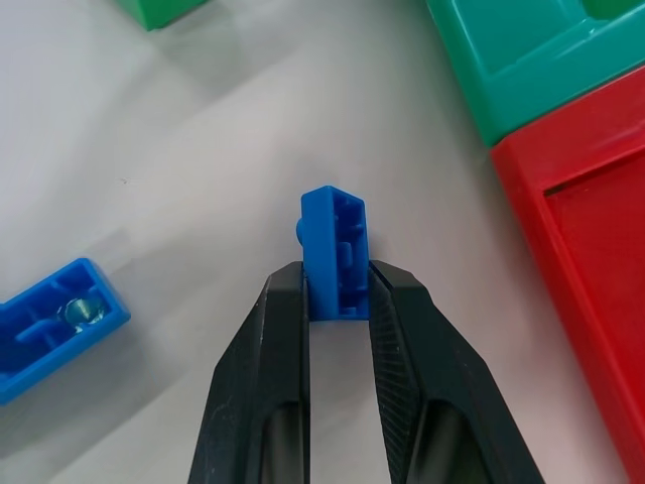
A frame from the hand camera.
The surface at x=149, y=171 vs the small blue brick near x=336, y=252, which is nearer the lens?
The small blue brick near x=336, y=252 is in front.
The surface at x=19, y=222 vs the surface at x=396, y=405, which is nearer the lens?
The surface at x=396, y=405 is in front.
The surface at x=404, y=330 vs the surface at x=113, y=150, which is nearer the lens?
The surface at x=404, y=330 is in front.
Can you tell how far the surface at x=205, y=252 is from the camera?
Roughly 4.5 inches from the viewpoint.
The surface at x=206, y=265 — depth?
I'd say 4.4 inches.
Estimate how far the surface at x=113, y=150 lies from the small blue brick near x=336, y=252 in the physical scene.
I'd say 3.1 inches.
